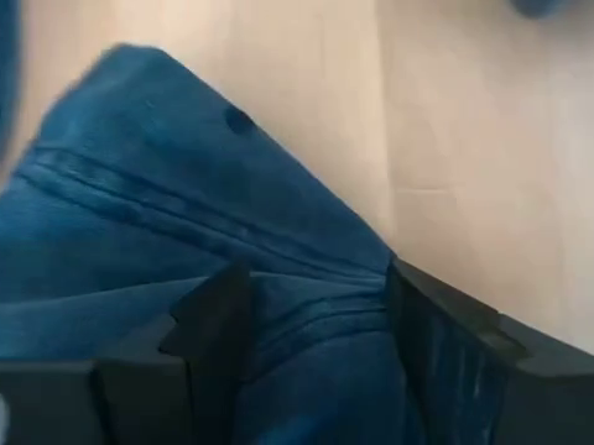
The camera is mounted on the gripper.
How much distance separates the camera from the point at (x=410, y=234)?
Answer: It's roughly 132 mm from the lens.
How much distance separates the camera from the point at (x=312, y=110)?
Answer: It's roughly 136 mm from the lens.
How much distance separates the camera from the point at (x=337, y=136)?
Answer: It's roughly 135 mm from the lens.
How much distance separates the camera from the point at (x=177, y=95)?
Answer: It's roughly 121 mm from the lens.
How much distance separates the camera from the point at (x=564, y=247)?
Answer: It's roughly 124 mm from the lens.
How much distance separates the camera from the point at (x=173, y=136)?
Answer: It's roughly 117 mm from the lens.
